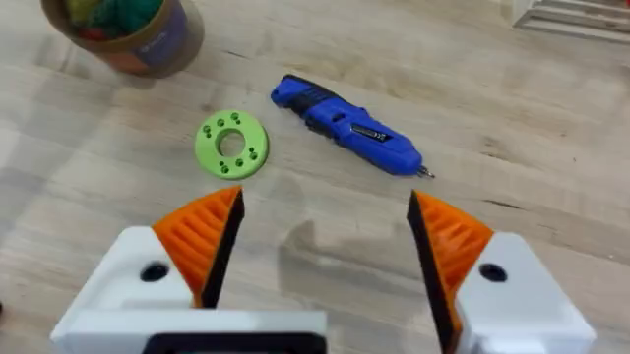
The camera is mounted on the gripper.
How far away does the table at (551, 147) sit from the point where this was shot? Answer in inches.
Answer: The camera is 16.0 in from the table at (551, 147).
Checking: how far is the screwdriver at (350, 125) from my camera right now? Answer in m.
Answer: The screwdriver at (350, 125) sits about 0.369 m away.
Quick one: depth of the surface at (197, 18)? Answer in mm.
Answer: Maybe 435 mm.
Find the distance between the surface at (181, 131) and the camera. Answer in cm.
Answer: That's 40.7 cm.
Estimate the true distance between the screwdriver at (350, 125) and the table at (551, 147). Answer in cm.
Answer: Straight line: 23.4 cm.
